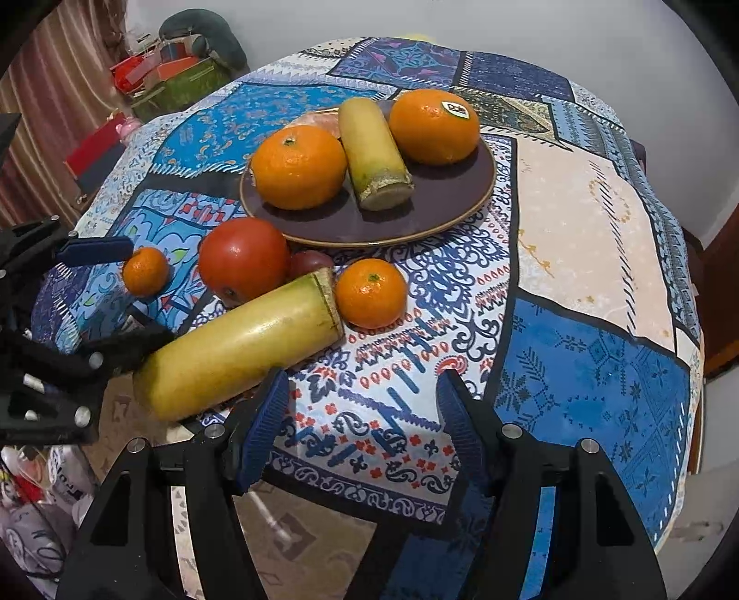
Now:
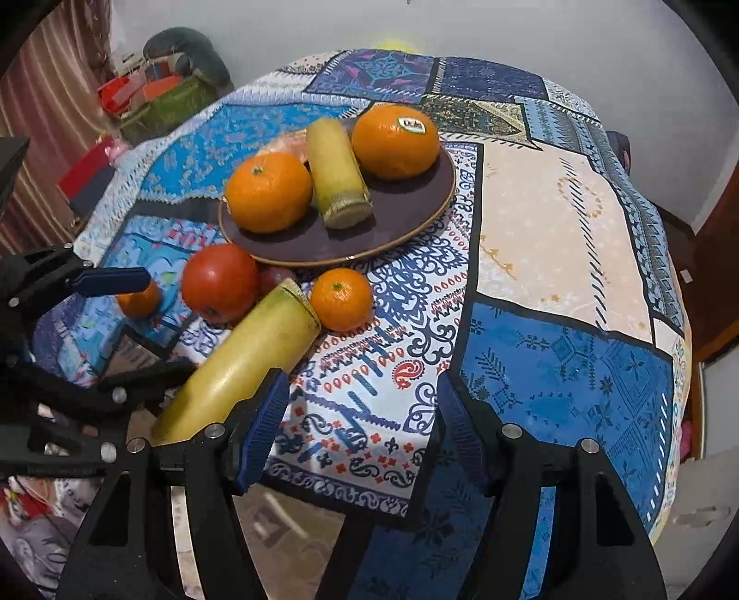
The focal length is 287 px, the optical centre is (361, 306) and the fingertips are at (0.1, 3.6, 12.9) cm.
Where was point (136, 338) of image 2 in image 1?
[143, 320]
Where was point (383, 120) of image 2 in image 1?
[425, 102]
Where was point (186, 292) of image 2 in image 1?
[204, 271]
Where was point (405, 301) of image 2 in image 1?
[448, 292]
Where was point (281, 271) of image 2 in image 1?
[312, 252]
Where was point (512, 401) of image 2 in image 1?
[551, 403]
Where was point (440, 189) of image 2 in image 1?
[481, 178]
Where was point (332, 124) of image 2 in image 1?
[368, 102]
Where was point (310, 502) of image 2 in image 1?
[339, 509]
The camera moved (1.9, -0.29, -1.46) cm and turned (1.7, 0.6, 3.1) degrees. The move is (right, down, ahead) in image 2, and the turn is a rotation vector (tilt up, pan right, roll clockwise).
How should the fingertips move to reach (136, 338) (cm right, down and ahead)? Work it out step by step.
Match in image 1: (143, 320)
Lens distortion: too large to triangulate
Estimated depth ≈ 16.6 cm
Right of the camera ≈ -16.9 cm
Down from the camera ≈ 2.4 cm
Offset = (right, down, depth) − fingertips = (-16.9, 2.4, 16.6) − (0.1, 3.6, 12.9) = (-17.0, -1.2, 3.7) cm
Would the fingertips close on that exact spot? no
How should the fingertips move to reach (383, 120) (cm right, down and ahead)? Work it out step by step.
Match in image 1: (425, 102)
Lens distortion: too large to triangulate
Estimated depth ≈ 17.4 cm
Right of the camera ≈ 1.6 cm
Down from the camera ≈ -13.4 cm
Offset = (right, down, depth) − fingertips = (1.6, -13.4, 17.4) − (0.1, 3.6, 12.9) = (1.5, -17.0, 4.5) cm
Would the fingertips close on that exact spot? no
